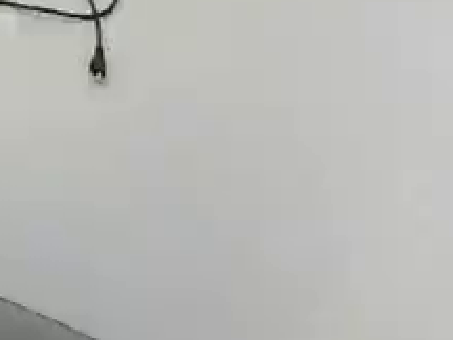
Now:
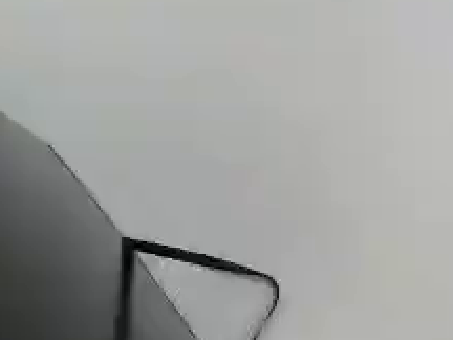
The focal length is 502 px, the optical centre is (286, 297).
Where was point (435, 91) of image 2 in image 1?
[377, 210]
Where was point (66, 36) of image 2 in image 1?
[13, 189]
